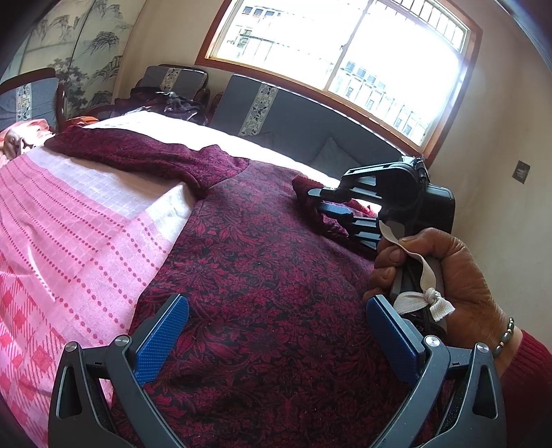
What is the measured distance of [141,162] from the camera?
0.787ft

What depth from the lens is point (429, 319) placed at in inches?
3.89

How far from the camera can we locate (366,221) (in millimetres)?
254

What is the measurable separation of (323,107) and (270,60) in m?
0.71

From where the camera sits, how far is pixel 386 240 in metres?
0.16

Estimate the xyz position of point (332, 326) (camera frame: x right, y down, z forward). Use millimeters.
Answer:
(45, 76, 152)

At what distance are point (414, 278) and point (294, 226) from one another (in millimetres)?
154

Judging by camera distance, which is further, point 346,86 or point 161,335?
point 346,86

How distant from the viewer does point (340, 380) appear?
4.66 inches

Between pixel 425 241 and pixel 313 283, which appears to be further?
pixel 313 283

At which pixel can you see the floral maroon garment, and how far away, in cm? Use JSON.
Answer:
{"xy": [269, 276], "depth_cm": 17.2}

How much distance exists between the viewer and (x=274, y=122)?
1186mm

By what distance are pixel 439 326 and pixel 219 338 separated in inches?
5.61

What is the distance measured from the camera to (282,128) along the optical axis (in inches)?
46.99

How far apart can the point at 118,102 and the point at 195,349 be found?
1.65 meters

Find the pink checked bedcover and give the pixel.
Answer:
[69,224]

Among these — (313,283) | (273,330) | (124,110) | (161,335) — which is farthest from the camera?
(124,110)

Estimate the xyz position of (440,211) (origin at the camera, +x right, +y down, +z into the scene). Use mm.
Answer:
(149, -18, 149)

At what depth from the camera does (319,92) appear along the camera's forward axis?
3.967 feet
